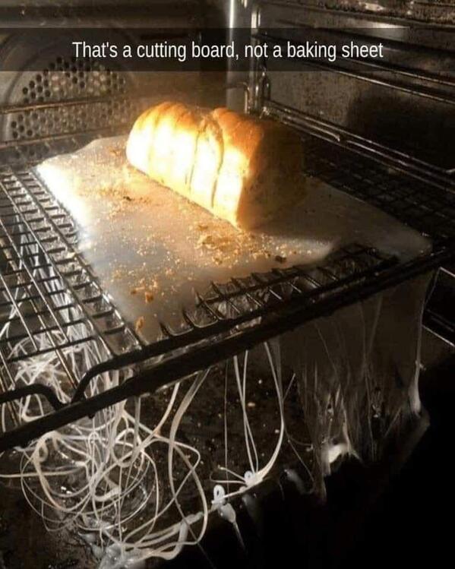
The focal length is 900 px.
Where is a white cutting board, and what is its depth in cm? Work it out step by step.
Pixel: (194, 237)
Edge pixels: (78, 225), (424, 249)
Apparent span = sqrt((424 - 78)^2 + (249 - 225)^2) = 347 px
Actual span ≈ 32.1 cm
Depth = focal length * actual span / apparent span = 900 * 32.1 / 347 = 83.3 cm
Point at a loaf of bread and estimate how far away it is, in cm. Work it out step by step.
Pixel: (220, 159)
Edge pixels: (131, 132), (304, 187)
Apparent span = sqrt((304 - 131)^2 + (187 - 132)^2) = 182 px
Actual span ≈ 17.4 cm
Depth = focal length * actual span / apparent span = 900 * 17.4 / 182 = 86.0 cm
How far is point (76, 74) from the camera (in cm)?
98.8
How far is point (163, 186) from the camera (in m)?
0.930
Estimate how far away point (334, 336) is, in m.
0.834
